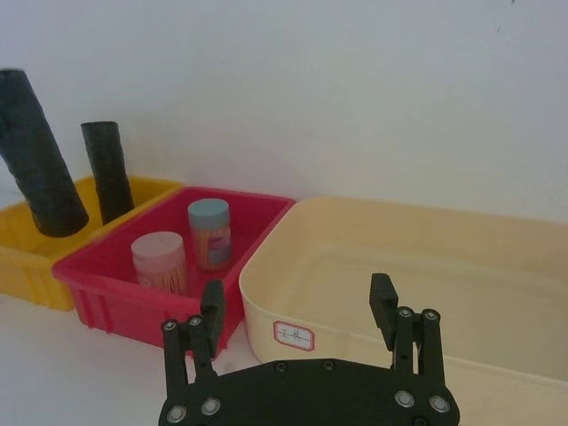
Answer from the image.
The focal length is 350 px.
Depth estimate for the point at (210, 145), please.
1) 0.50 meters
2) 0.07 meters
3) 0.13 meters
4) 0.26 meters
1
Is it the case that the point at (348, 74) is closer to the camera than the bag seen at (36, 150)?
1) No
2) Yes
1
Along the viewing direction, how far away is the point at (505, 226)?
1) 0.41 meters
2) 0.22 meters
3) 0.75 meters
1
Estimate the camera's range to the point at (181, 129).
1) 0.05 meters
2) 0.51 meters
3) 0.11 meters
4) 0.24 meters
2
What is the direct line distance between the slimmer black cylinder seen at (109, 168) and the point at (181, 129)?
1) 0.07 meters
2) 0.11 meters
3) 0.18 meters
2
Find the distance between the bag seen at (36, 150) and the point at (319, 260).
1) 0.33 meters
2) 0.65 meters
1
